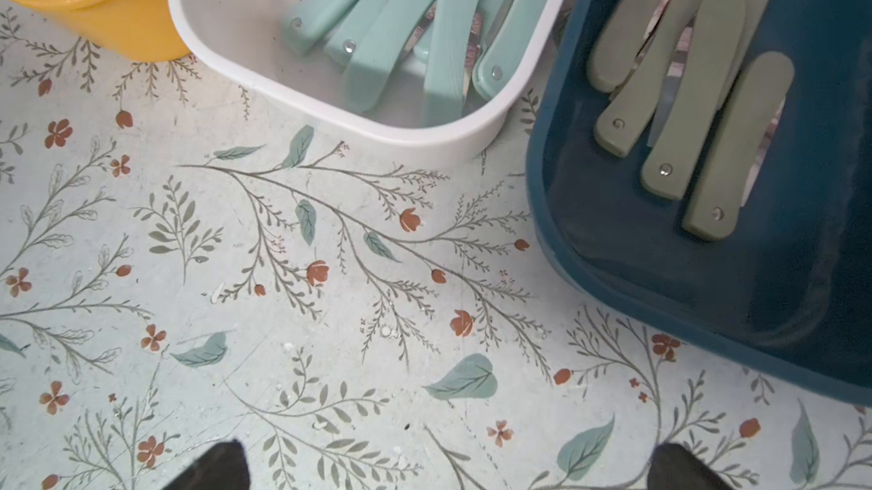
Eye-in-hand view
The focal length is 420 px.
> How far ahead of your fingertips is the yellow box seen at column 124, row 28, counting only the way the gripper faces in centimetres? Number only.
16.7
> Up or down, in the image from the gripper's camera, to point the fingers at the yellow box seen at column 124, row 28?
up
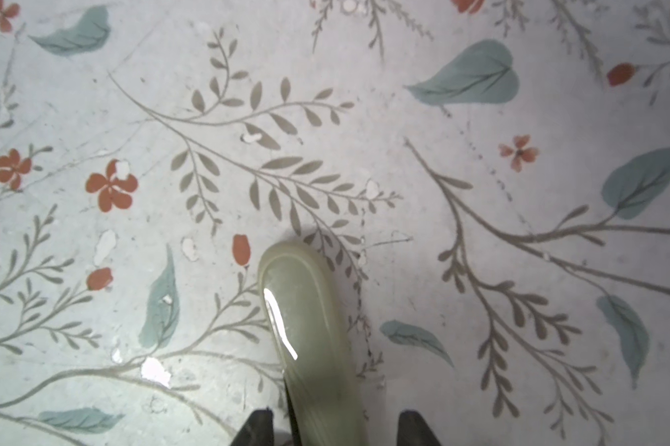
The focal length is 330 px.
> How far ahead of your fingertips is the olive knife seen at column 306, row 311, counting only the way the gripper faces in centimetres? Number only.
1.9
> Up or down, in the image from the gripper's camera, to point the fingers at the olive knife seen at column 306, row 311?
up
